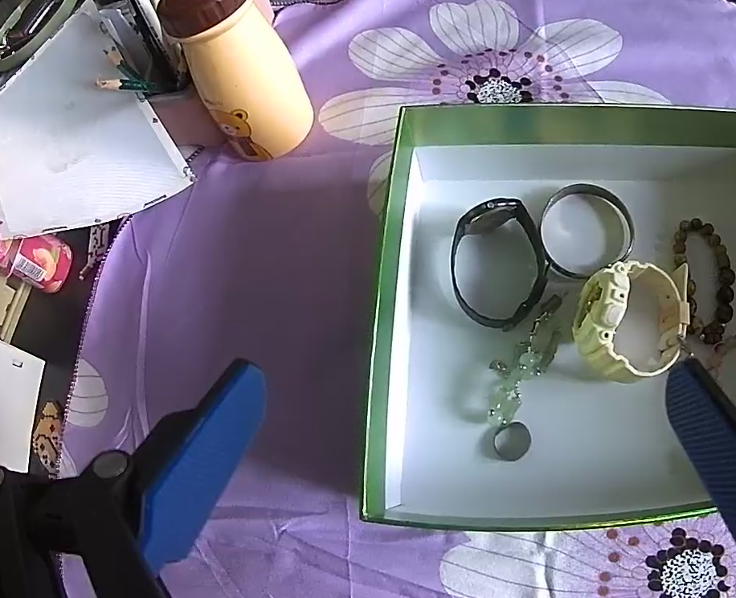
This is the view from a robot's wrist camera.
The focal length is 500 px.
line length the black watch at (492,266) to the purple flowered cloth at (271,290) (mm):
139
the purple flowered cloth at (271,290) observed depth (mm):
313
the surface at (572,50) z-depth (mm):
321
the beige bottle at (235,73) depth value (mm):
280
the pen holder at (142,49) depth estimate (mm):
327
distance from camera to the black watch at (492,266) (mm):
283
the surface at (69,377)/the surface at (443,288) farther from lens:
surface at (69,377)
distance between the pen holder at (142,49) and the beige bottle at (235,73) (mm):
121
